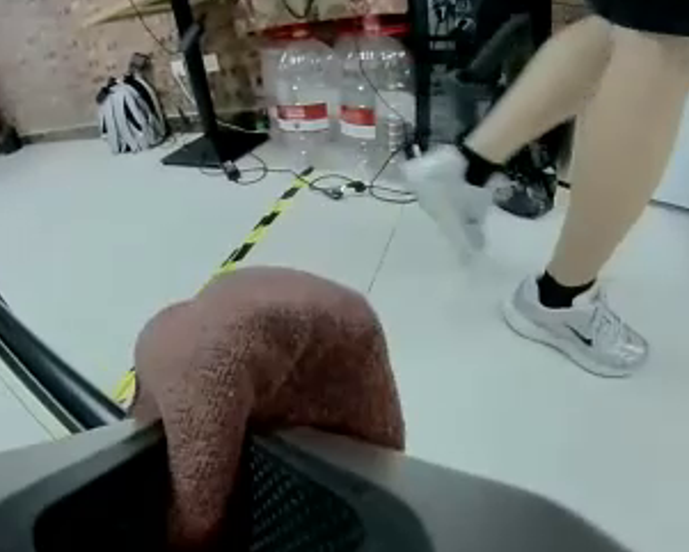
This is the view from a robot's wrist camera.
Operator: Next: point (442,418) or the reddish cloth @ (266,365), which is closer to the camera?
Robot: the reddish cloth @ (266,365)
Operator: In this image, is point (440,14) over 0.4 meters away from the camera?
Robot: yes
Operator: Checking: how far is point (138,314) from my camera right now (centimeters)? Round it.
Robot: Depth: 68 centimeters.
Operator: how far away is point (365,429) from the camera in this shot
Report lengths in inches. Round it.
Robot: 5 inches from the camera.
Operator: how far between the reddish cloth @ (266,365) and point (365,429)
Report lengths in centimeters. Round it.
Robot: Somewhere around 5 centimeters.
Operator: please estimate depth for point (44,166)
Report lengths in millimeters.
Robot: Maybe 1616 millimeters.
